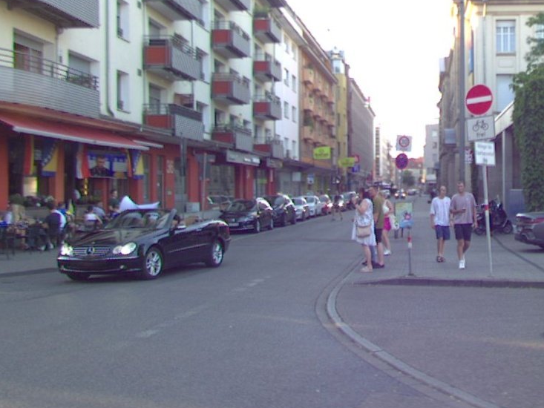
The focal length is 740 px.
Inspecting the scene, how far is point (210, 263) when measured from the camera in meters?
16.8

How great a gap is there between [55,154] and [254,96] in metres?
28.4

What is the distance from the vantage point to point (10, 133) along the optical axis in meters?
23.1

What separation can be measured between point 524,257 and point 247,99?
28.8m

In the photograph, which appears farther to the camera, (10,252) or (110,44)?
(110,44)

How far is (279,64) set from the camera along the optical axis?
205 ft

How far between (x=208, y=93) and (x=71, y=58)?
15651 mm

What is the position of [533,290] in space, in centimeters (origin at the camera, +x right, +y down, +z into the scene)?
(453, 147, 1235)

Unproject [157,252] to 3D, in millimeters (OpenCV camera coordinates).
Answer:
(-2085, 888, 14567)

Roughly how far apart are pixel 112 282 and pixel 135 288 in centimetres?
146

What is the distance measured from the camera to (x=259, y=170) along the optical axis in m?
54.1

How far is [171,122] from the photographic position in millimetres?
32174

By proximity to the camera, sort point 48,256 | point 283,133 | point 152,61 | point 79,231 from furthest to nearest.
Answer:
point 283,133, point 152,61, point 79,231, point 48,256

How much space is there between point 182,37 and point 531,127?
2076 centimetres

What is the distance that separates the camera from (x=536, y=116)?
21966 millimetres

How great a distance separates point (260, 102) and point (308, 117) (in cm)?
1945

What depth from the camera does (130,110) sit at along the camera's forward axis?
3135 centimetres

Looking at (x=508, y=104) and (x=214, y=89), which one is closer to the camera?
(x=214, y=89)

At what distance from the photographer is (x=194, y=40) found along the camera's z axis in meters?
39.3

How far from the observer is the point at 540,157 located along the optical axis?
22.1m

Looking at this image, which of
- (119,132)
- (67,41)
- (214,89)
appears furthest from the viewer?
(214,89)

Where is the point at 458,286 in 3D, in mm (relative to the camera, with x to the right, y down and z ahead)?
(3350, 1445, 13016)

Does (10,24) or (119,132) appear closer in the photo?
(10,24)
